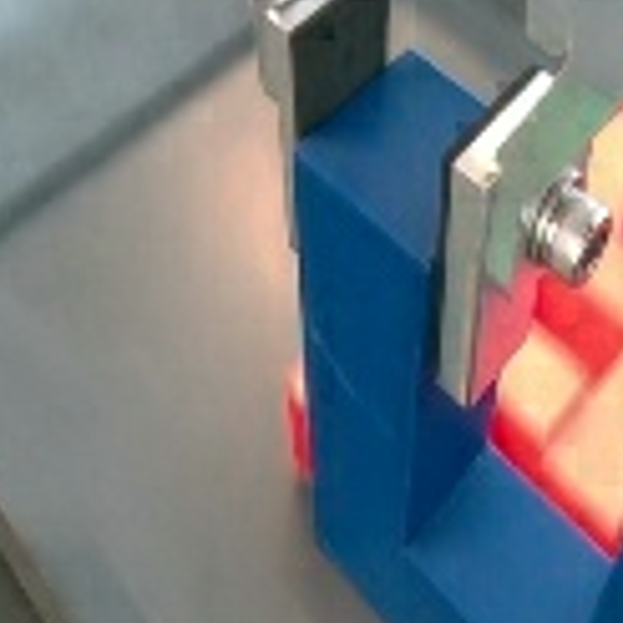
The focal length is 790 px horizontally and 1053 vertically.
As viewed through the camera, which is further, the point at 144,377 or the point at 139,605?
the point at 144,377

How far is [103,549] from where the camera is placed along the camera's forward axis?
37.6 centimetres

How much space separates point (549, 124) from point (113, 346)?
0.36 meters

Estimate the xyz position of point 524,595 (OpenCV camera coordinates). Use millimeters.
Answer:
(46, 46, 165)

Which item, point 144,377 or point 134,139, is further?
point 134,139

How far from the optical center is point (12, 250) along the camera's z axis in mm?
478

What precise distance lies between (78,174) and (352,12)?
1.309 ft

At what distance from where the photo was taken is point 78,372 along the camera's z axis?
43.1cm

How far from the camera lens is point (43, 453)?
0.41m

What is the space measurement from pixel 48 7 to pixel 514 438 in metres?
0.35

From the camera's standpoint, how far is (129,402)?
0.42 m

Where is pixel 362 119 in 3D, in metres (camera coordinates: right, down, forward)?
(0.009, -0.025, 0.143)

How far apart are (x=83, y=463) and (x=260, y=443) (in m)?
0.09

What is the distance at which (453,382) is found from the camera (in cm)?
13.3

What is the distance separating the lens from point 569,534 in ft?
0.56

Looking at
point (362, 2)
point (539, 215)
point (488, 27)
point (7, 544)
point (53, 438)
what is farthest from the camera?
point (488, 27)

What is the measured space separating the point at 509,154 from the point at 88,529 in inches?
12.48

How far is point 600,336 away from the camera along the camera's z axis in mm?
379

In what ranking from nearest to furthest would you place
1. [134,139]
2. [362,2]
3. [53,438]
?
1. [362,2]
2. [53,438]
3. [134,139]

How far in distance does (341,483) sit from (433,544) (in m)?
0.02

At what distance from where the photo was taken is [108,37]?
20.51 inches

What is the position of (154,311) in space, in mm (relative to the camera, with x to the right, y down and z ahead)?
(-87, 1, 450)

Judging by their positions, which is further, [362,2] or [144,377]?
[144,377]
